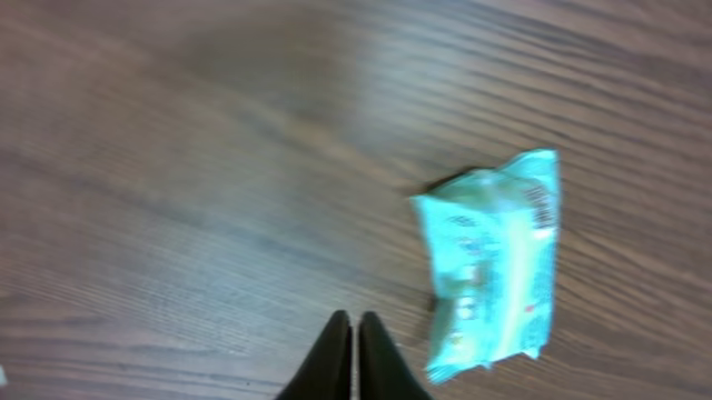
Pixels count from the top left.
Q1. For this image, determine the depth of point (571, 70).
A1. 19.2 cm.

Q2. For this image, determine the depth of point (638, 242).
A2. 23.0 cm.

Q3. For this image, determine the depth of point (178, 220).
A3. 20.4 cm.

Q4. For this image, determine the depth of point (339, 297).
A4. 22.7 cm.

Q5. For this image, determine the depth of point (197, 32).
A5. 17.4 cm.

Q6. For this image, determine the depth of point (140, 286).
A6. 21.5 cm.

